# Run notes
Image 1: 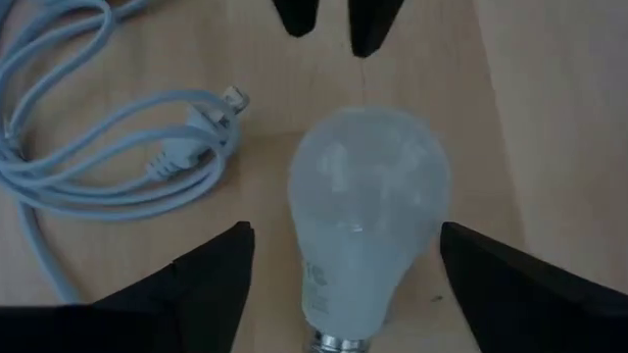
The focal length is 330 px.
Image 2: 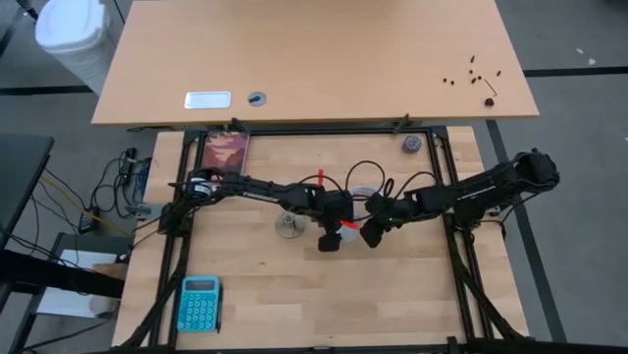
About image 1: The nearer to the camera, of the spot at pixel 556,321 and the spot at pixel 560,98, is the spot at pixel 556,321.
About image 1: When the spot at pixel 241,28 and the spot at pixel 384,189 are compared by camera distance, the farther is the spot at pixel 241,28.
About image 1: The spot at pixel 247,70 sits 16.3cm from the camera.
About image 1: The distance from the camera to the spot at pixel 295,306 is 14.3cm.
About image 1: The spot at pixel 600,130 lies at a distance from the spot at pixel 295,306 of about 16.8cm.
